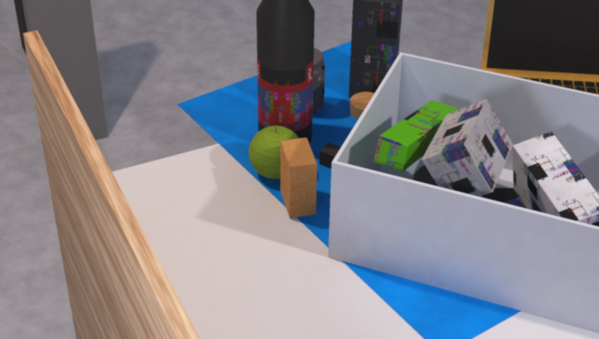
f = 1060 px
Measured from the camera, the cube at [328, 155] is 1.7 m away.
Relative to the camera, the box at [298, 177] sits at a depth of 1.5 m.
The estimated depth of pixel [306, 136] from the camera is 1.7 m.
The depth of pixel [250, 201] is 1.6 m.
The distance between the camera and pixel [265, 129] comes out to 1.6 m.
The photo places pixel [381, 217] at a depth of 1.4 m.
The scene depth at pixel [439, 200] is 1.4 m.
The camera is separated from pixel [325, 8] by 3.8 m.
